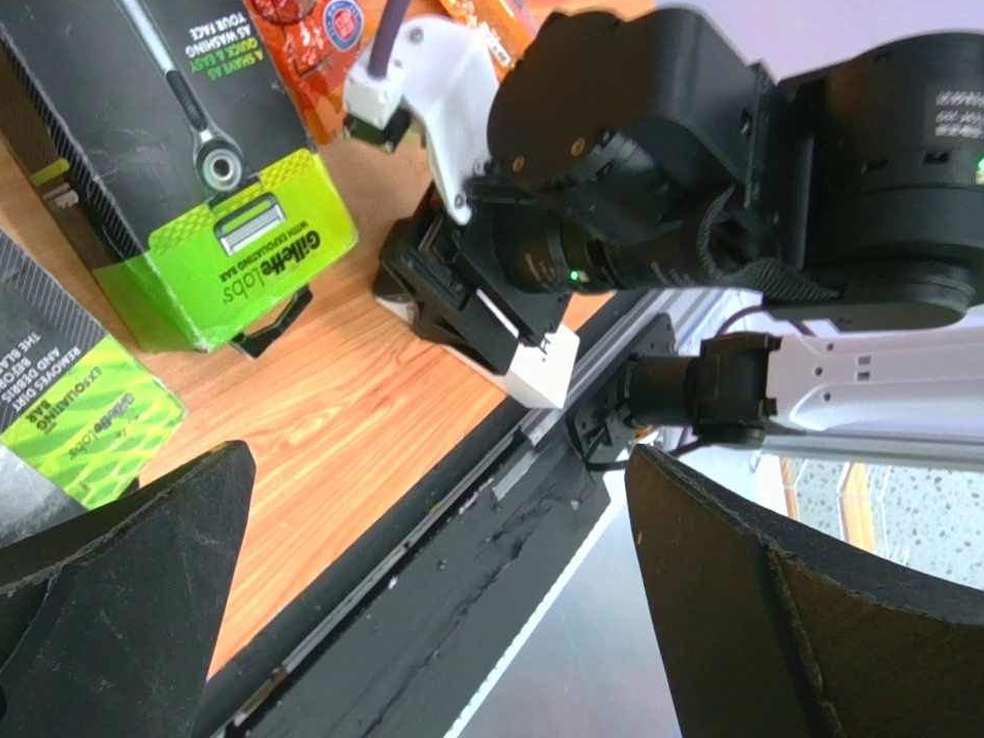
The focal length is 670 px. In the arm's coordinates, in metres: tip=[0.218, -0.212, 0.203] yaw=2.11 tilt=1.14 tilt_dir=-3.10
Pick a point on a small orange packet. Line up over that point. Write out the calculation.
Small orange packet: at (315, 29)
Going straight down, the gripper lands at: (162, 435)
Error right in the picture ≈ 0.080 m
Error up in the picture ≈ 0.197 m
Picture right, in the arm's axes = (cos(yaw), sin(yaw)) = (cos(2.11), sin(2.11)) = (-0.513, 0.858)
Picture up, in the arm's axes = (-sin(yaw), cos(yaw)) = (-0.858, -0.513)
Move = error right × picture right + error up × picture up = 0.080 × (-0.513, 0.858) + 0.197 × (-0.858, -0.513) = (-0.210, -0.032) m
Target = tip + move = (0.218, -0.212) + (-0.210, -0.032) = (0.008, -0.244) m
Distance to move = √((-0.210)² + (-0.032)²) = 0.212 m
Already lined up (within 0.02 m)? 0.212 ≥ 0.02, so no
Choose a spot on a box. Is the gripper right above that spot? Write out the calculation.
Box: at (127, 86)
Going straight down, the gripper lands at: (162, 435)
Error right in the picture ≈ -0.019 m
Error up in the picture ≈ 0.124 m
Picture right, in the arm's axes = (cos(yaw), sin(yaw)) = (cos(2.11), sin(2.11)) = (-0.513, 0.858)
Picture up, in the arm's axes = (-sin(yaw), cos(yaw)) = (-0.858, -0.513)
Move = error right × picture right + error up × picture up = -0.019 × (-0.513, 0.858) + 0.124 × (-0.858, -0.513) = (-0.097, -0.080) m
Target = tip + move = (0.218, -0.212) + (-0.097, -0.080) = (0.121, -0.292) m
Distance to move = √((-0.097)² + (-0.080)²) = 0.126 m
Lined up (within 0.02 m)? 0.126 ≥ 0.02, so no
